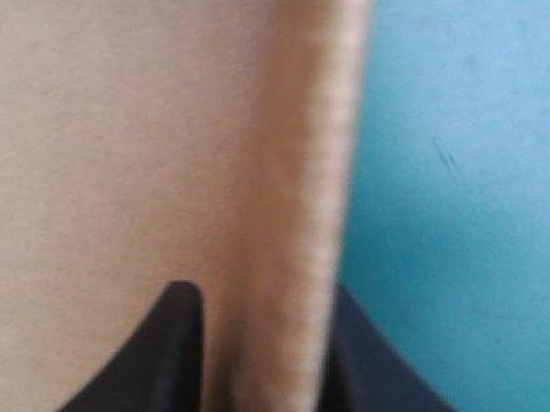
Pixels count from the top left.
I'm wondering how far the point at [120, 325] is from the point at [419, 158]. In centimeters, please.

8.1 cm.

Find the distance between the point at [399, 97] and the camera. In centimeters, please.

15.2 cm.

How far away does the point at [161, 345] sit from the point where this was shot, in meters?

0.095 m.

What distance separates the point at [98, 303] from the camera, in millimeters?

165 mm.

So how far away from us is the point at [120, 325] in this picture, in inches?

6.5 in.

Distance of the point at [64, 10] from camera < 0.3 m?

Yes.

